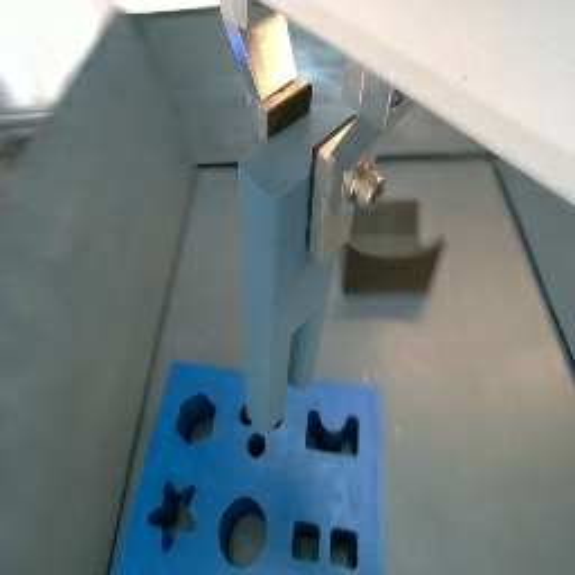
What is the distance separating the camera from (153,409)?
424mm

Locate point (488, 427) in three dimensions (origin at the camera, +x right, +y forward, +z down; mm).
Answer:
(231, 387, 115)

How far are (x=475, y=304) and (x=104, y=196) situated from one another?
509mm

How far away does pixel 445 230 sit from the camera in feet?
1.75

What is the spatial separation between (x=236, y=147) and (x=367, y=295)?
0.32 meters

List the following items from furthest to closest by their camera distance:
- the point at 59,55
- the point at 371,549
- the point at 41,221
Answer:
the point at 59,55, the point at 41,221, the point at 371,549

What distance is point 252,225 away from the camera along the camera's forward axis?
0.13 meters

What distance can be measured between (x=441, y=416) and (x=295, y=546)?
0.20m

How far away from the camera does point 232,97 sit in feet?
2.06

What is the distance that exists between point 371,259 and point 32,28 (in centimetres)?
82.2

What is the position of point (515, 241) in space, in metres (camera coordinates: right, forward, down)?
(0.346, 0.514, -0.054)

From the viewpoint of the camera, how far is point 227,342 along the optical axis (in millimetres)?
463

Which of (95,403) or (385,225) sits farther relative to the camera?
(385,225)

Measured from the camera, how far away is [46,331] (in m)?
0.37

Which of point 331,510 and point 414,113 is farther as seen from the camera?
point 414,113

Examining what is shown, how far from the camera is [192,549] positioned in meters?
0.30

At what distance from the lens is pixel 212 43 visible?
621 mm

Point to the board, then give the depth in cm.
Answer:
(281, 484), 32.6 cm
